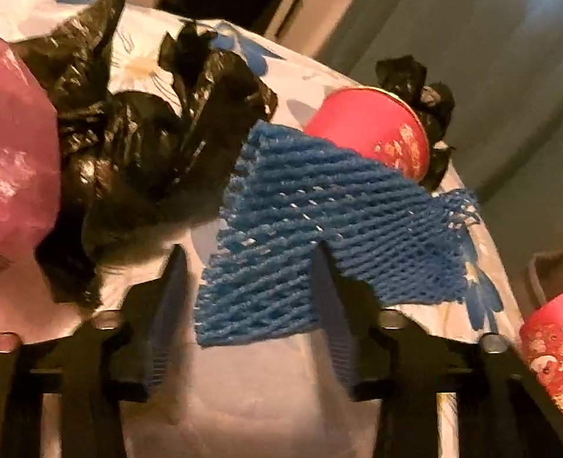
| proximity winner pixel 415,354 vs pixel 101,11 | Pixel 415,354 |
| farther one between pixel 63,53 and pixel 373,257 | Pixel 373,257 |
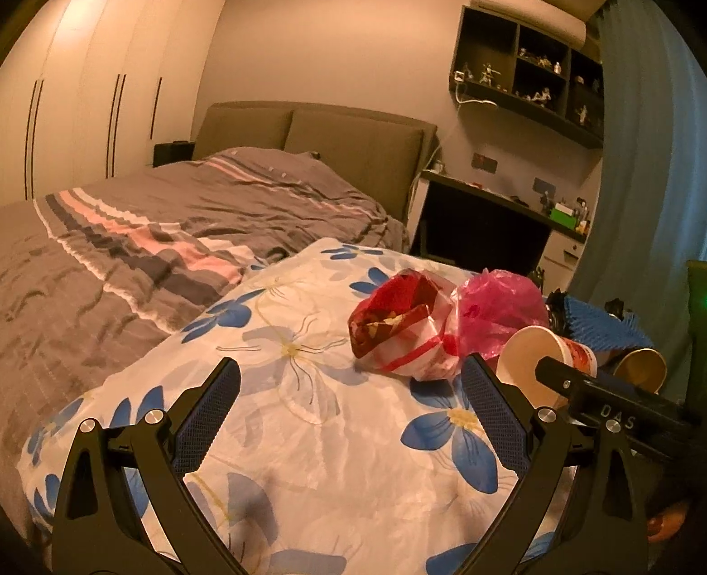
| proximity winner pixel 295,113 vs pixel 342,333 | Pixel 342,333 |
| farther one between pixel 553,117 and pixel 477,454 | Pixel 553,117 |
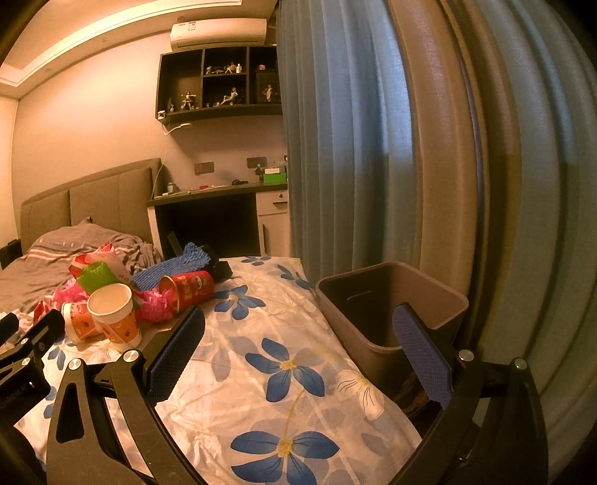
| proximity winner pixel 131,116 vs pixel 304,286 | Pixel 304,286 |
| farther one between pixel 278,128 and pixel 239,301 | Pixel 278,128 |
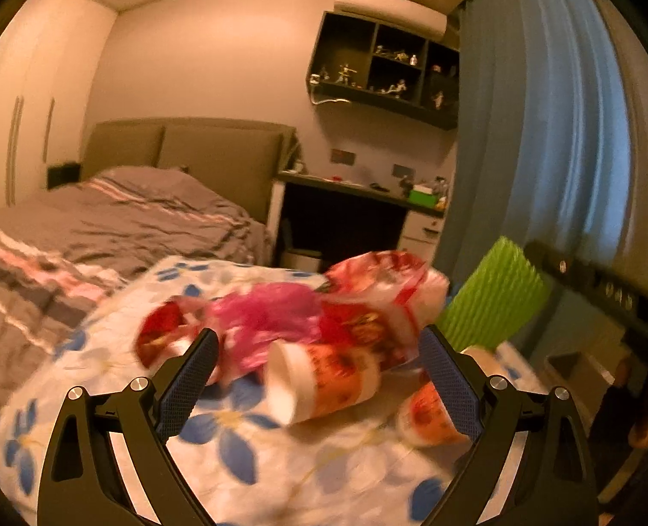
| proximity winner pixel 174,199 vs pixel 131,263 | Pixel 131,263 |
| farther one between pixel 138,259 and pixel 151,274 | Pixel 138,259 |
